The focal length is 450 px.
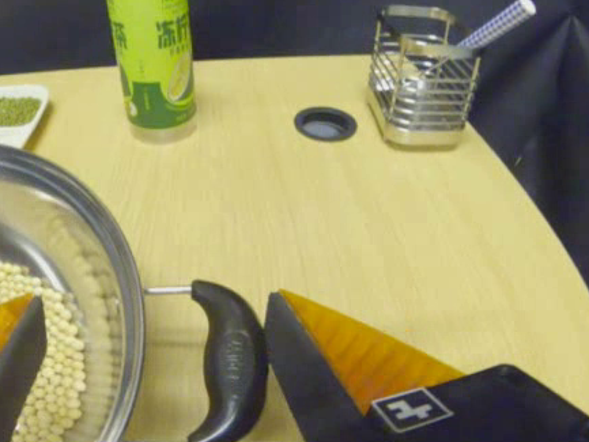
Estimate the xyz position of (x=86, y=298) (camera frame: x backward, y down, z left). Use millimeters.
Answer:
(-206, 49, 102)

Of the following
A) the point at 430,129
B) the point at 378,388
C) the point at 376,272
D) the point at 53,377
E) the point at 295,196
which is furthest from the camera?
the point at 430,129

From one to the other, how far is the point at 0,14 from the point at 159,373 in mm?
582

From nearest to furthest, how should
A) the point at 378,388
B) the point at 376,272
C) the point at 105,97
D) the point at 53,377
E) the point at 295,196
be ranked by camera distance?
the point at 378,388, the point at 53,377, the point at 376,272, the point at 295,196, the point at 105,97

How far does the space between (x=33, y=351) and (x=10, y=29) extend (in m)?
0.59

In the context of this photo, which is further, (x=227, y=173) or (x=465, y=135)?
(x=465, y=135)

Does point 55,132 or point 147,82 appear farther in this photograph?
point 55,132

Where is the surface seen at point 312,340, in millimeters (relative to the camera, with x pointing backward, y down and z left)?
(-126, 40, -7)

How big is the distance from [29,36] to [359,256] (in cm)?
55.6

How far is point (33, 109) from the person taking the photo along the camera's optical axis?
13.86 inches

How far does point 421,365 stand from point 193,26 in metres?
0.59

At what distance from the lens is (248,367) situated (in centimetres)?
15.3

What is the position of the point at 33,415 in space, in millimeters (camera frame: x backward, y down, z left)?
(-160, 110, 106)

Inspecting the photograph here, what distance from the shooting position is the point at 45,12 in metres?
0.47

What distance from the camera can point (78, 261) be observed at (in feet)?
0.69

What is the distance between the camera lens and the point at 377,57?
378 millimetres

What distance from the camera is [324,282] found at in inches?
10.36

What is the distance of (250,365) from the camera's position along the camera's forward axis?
0.15 meters

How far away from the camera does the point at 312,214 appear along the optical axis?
0.998 feet

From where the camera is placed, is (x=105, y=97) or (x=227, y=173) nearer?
(x=227, y=173)

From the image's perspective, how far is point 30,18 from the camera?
46.4 centimetres

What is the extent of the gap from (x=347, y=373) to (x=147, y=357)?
14.3 cm

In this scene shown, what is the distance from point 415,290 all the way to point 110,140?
279mm
